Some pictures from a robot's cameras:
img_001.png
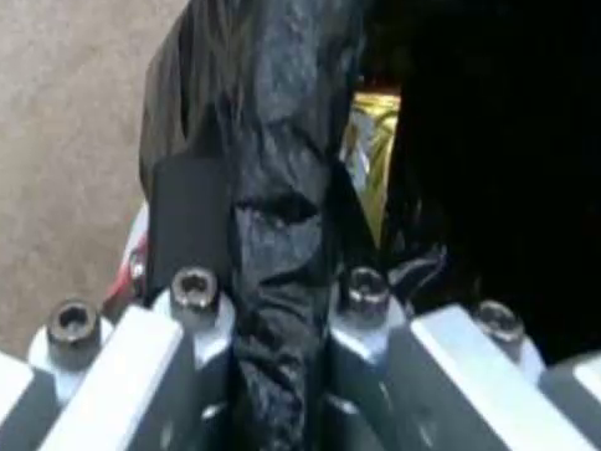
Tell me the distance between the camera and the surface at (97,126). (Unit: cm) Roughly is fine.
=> 52 centimeters
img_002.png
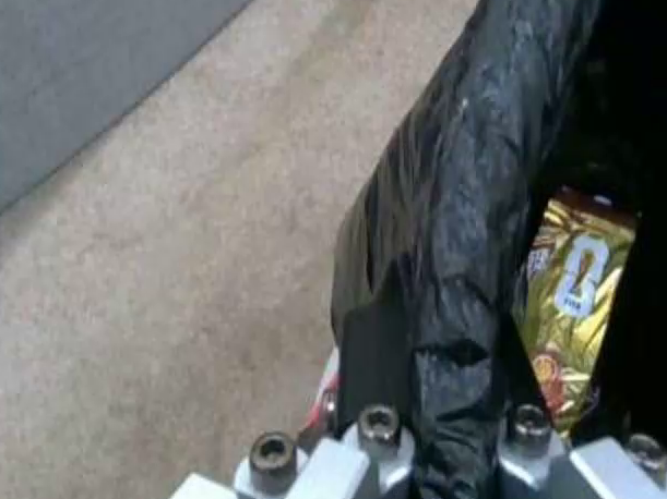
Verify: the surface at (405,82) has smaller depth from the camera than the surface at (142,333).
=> no
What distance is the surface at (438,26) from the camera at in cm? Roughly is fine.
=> 68 centimeters
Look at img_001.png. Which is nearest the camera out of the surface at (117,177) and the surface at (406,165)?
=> the surface at (406,165)
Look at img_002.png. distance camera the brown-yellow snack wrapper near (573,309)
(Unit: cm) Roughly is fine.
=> 24 centimeters
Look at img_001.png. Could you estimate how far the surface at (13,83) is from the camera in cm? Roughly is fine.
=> 51 centimeters
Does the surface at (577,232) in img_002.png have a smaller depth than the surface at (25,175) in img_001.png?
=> yes
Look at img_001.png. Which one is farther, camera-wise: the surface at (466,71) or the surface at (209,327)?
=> the surface at (466,71)
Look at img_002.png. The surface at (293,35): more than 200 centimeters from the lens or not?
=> no
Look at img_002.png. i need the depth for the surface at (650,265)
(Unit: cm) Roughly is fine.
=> 24 centimeters
